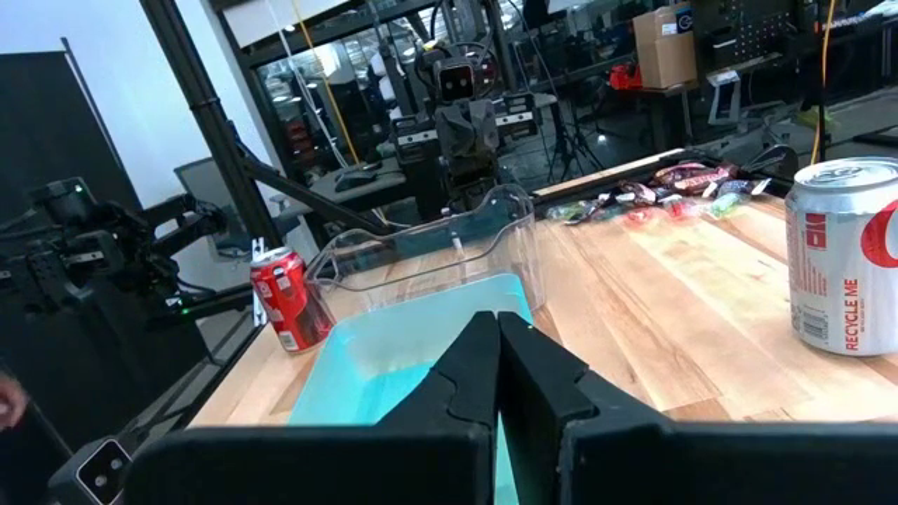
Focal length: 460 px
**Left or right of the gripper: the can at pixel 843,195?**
right

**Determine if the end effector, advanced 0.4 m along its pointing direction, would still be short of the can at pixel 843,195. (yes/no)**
no

